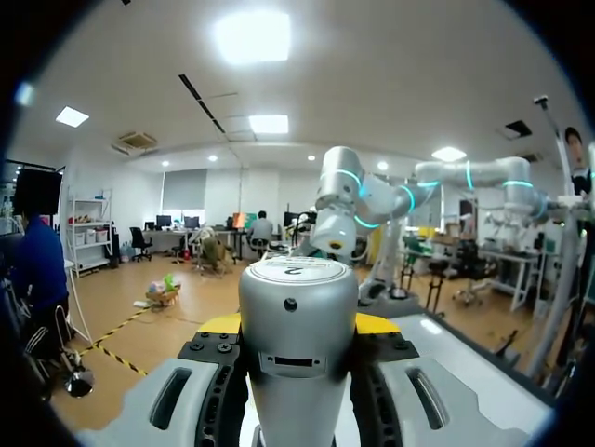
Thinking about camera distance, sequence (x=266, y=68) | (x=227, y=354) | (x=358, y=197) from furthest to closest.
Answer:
(x=266, y=68) > (x=358, y=197) > (x=227, y=354)

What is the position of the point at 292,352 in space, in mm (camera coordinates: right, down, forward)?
(-4, 46, 64)

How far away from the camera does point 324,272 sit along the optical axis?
0.080 metres

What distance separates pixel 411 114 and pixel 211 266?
4.441 meters

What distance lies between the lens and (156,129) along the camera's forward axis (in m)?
2.389

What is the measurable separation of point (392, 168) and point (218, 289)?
187.90 inches

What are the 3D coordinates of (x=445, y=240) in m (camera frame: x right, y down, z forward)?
(3.006, 0.212, 3.338)

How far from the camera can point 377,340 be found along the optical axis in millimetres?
71

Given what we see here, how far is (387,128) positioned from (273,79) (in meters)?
2.052

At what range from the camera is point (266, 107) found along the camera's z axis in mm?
2360

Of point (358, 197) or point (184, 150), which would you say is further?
point (184, 150)

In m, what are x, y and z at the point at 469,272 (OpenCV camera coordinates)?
(2.515, 0.627, 2.112)

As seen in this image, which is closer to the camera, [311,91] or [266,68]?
[266,68]

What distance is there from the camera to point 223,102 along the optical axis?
210.0cm

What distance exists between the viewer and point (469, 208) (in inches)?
150.63

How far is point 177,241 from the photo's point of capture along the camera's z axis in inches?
180.92

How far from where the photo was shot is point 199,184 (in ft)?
14.986

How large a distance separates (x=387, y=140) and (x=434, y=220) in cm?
250.1

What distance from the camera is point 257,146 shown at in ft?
12.080

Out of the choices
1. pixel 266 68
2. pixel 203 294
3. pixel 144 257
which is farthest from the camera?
pixel 144 257

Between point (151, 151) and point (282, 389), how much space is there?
504.3 centimetres

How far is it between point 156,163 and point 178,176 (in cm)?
77.8

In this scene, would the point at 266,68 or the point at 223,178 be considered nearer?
the point at 266,68
